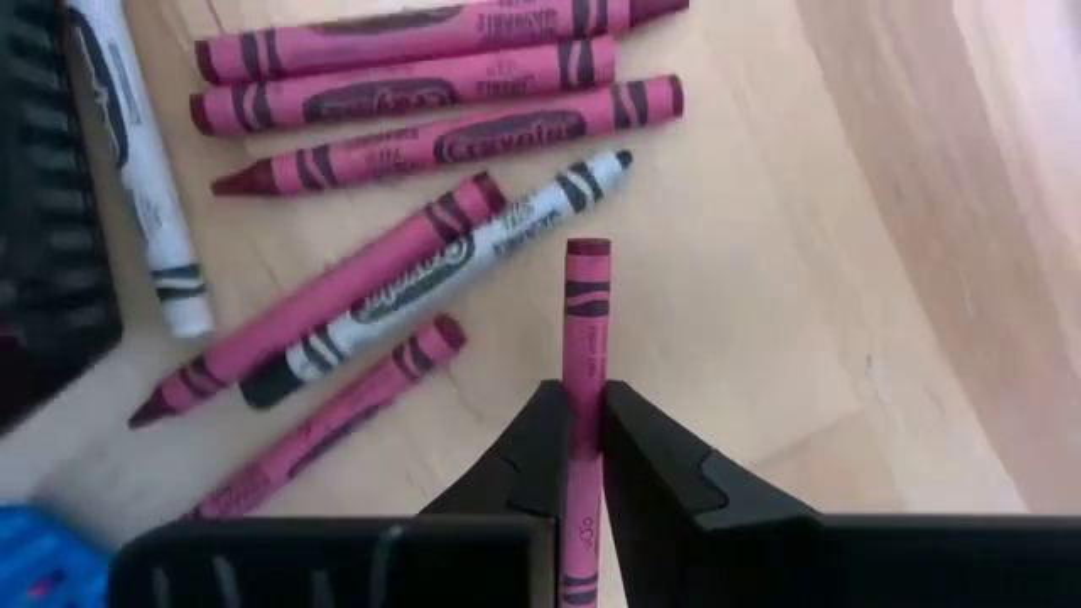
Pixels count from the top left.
Longest visible extent of the pink crayon at (568, 66)?
7.9 cm
What is the distance between the camera and the pink crayon at (568, 66)?
10.0 cm
Measure longest side of the magenta crayon at (635, 103).
9.3 cm
Checking: how far is the black basket at (61, 328) from my camera right now?
9.5 cm
How far off is the magenta crayon at (635, 103) from whoever took this picture?
10.2 cm
